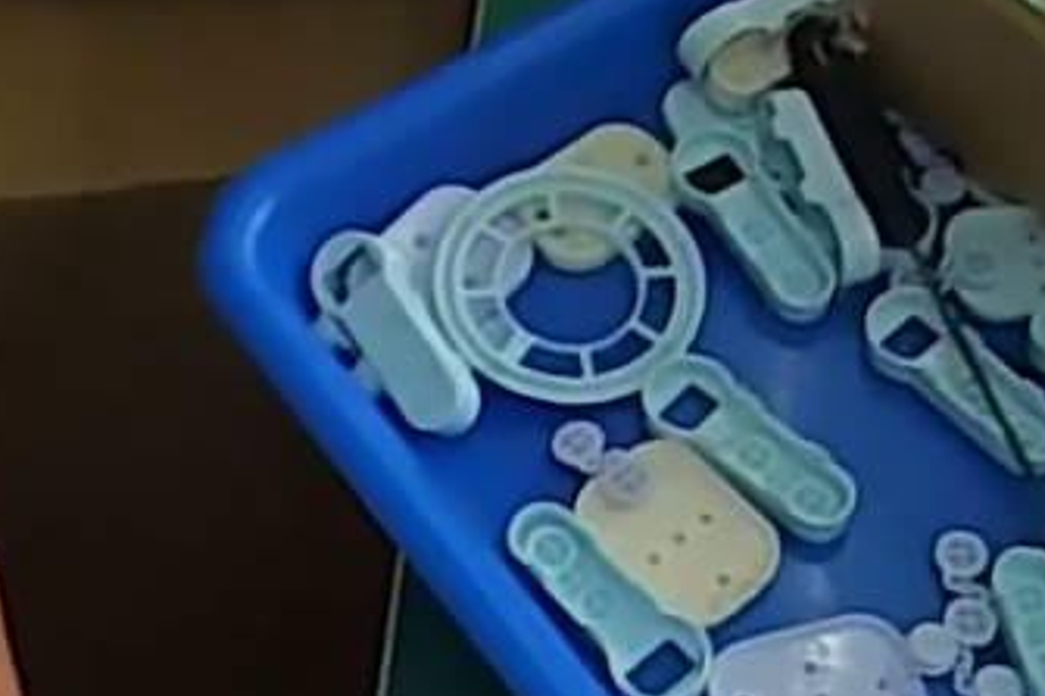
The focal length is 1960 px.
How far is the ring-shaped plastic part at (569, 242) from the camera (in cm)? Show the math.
Endpoints: (432, 283), (706, 283)
Physical size ≈ 6.0 cm
Size in pixels = 706 - 432 = 274 px
Distance = focal length * physical size / size in pixels = 1960 * 6.0 / 274 = 42.9 cm
